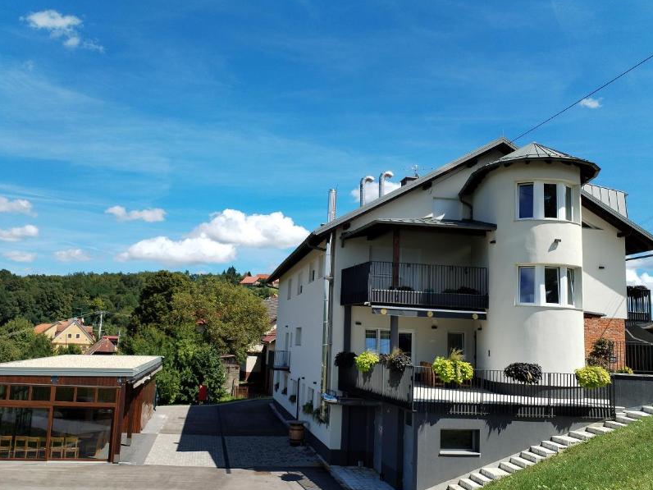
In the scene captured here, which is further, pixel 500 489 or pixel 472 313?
pixel 472 313

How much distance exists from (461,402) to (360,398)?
431 cm

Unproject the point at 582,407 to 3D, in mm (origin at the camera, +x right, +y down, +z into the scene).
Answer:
(6742, 4283, 15771)

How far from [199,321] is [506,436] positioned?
4066cm

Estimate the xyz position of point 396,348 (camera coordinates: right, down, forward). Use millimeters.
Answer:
(2075, 3076, 17533)

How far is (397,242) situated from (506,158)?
4.33 m

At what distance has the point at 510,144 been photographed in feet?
69.2

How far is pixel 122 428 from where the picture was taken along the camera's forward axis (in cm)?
2100

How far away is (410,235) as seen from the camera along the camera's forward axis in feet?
68.9

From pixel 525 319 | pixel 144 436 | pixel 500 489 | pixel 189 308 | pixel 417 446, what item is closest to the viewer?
pixel 500 489

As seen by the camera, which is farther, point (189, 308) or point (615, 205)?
point (189, 308)

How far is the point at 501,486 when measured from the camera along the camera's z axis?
12.6 meters

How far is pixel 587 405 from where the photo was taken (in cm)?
1595

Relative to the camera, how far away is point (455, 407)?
1531 cm

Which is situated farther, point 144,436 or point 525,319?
point 144,436

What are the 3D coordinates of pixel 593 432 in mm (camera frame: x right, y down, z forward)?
(6792, 4790, 15267)

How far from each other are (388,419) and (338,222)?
6.52 meters

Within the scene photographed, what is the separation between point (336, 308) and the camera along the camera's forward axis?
20234 millimetres

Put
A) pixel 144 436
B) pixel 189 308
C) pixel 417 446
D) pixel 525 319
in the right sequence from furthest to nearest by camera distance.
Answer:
1. pixel 189 308
2. pixel 144 436
3. pixel 525 319
4. pixel 417 446

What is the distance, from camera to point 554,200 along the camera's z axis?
18.8 metres

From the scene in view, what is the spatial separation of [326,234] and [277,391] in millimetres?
15605

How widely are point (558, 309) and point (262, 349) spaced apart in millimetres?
34134

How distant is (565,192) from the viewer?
18884 millimetres
